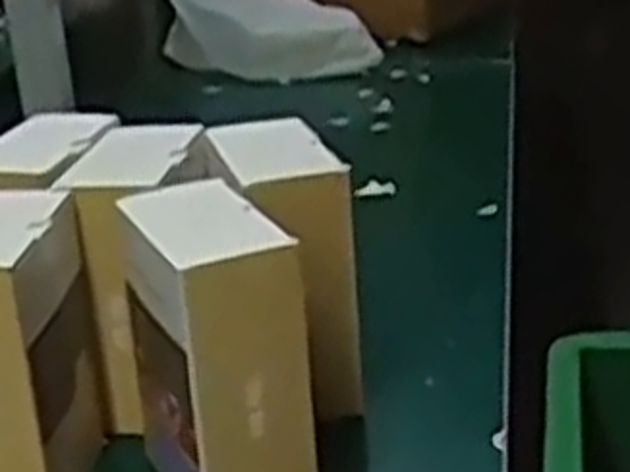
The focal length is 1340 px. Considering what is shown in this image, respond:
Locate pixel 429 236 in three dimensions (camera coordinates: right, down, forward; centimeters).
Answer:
(10.2, 0.1, 118.7)

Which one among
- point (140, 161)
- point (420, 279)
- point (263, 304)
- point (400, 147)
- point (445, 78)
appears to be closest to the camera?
point (263, 304)

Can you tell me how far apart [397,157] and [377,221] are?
12.3 cm

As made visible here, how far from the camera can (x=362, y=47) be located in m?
1.526

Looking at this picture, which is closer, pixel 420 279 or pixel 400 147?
pixel 420 279

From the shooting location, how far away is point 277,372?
27.23 inches

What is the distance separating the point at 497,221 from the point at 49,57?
426 millimetres

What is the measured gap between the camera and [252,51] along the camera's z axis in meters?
1.572

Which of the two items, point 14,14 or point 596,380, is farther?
point 14,14

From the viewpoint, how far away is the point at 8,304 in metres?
0.668

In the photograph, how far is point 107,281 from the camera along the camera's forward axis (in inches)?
31.08

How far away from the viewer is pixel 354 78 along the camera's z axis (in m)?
1.555

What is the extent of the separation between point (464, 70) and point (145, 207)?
0.900 meters

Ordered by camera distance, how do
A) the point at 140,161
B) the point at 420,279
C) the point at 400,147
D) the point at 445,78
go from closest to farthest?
the point at 140,161, the point at 420,279, the point at 400,147, the point at 445,78

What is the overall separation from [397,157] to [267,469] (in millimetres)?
622

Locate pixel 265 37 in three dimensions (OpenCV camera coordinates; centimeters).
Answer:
(-5.5, -22.6, 154.9)

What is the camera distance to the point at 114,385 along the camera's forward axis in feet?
2.669

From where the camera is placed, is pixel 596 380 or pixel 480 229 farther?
pixel 480 229

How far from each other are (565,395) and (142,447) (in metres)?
0.268

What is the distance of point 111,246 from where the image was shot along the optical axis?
0.774 metres

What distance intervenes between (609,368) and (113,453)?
305 mm

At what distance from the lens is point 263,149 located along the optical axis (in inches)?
32.36

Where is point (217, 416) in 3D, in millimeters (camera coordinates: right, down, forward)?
(-49, 92, 681)
